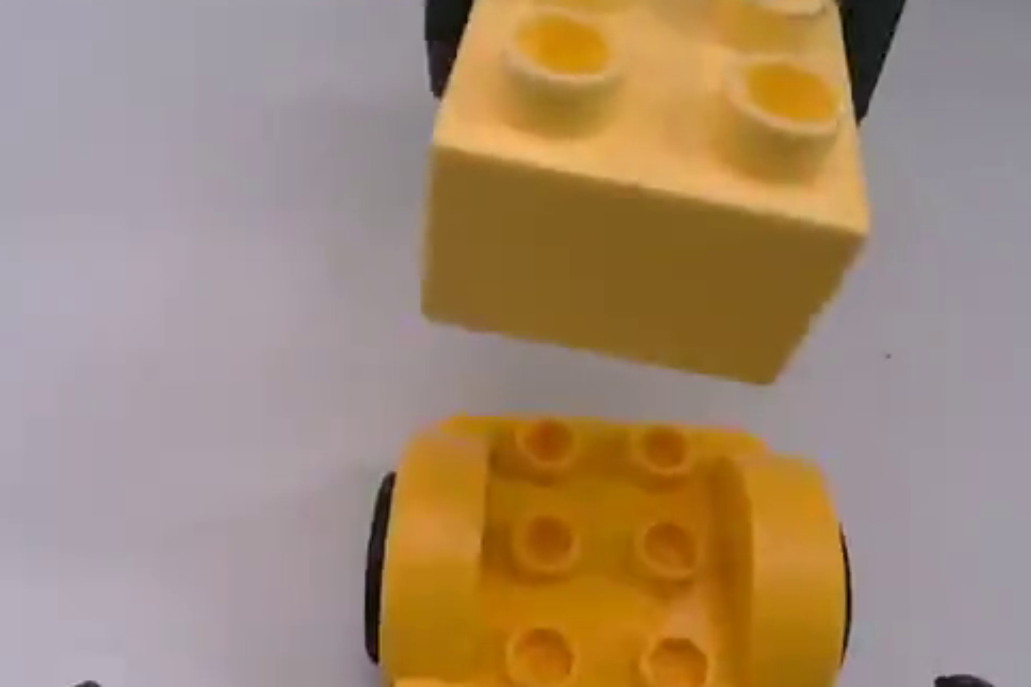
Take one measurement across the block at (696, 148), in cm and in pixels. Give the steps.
Physical span ≈ 3.2 cm
Edges: (442, 99), (863, 181)
Span in the image = sqrt((863 - 442)^2 + (181 - 99)^2) = 429 px
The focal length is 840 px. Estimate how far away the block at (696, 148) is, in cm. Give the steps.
Distance = focal length * physical span / span in the image = 840 * 3.2 / 429 = 6.3 cm
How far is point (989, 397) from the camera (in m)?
0.161
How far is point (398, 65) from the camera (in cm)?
22.6
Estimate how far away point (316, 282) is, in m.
0.172
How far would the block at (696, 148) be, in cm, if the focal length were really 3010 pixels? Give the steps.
Distance = focal length * physical span / span in the image = 3010 * 3.2 / 429 = 22.5 cm
